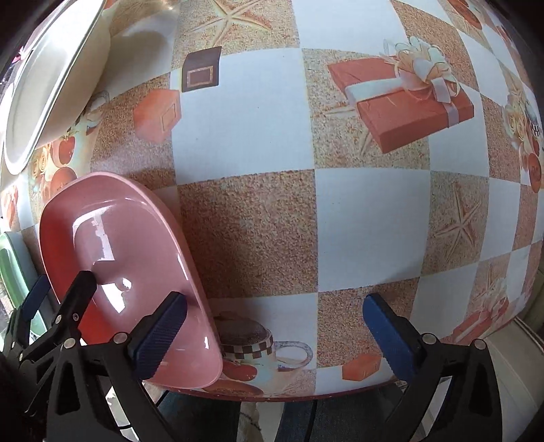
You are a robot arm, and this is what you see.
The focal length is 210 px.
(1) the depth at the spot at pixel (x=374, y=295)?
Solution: 0.116 meters
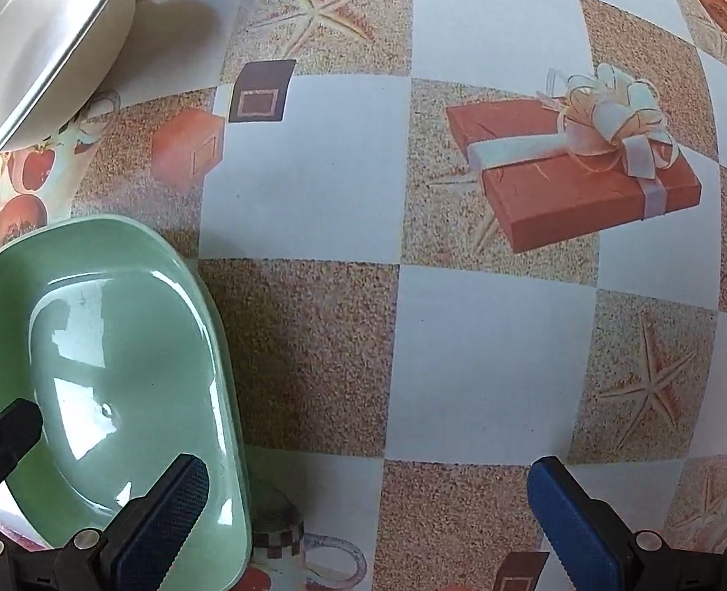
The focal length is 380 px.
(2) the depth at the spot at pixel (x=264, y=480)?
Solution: 0.142 meters
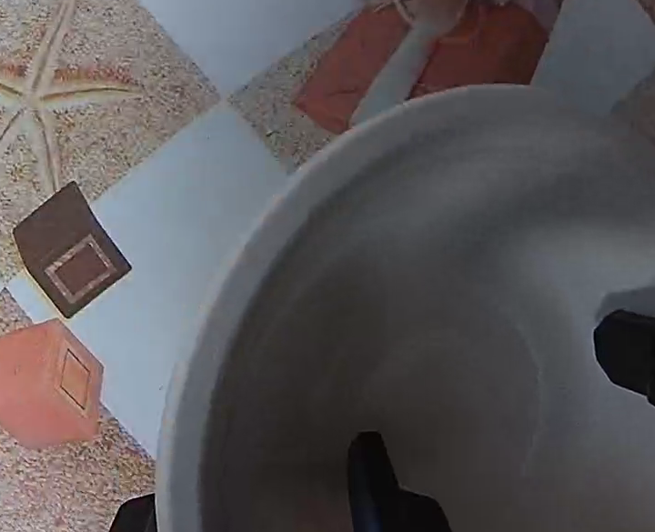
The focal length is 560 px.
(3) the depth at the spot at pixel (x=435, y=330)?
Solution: 0.119 meters
